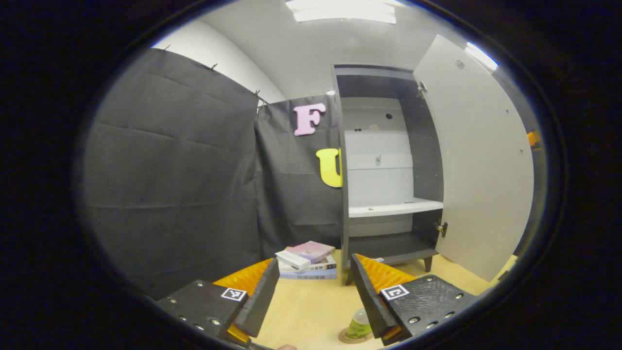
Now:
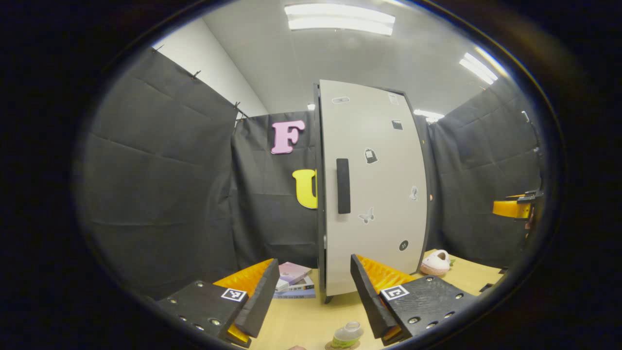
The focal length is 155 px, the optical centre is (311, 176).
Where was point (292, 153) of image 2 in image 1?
[315, 134]
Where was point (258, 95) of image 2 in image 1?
[275, 83]
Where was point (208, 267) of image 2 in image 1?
[230, 249]
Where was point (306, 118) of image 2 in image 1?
[327, 101]
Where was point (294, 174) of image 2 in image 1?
[318, 153]
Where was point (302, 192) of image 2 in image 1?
[326, 171]
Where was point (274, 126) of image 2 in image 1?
[296, 109]
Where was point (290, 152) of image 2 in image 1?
[313, 133]
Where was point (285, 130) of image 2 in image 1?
[307, 113]
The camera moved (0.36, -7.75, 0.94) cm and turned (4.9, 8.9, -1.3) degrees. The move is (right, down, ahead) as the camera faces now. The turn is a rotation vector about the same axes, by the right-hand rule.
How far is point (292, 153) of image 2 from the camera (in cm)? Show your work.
In image 1: (315, 134)
Lens distortion: too large to triangulate
Estimated depth ≈ 127.5 cm
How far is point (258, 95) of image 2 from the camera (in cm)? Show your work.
In image 1: (275, 83)
Lens distortion: too large to triangulate
Estimated depth ≈ 284.0 cm
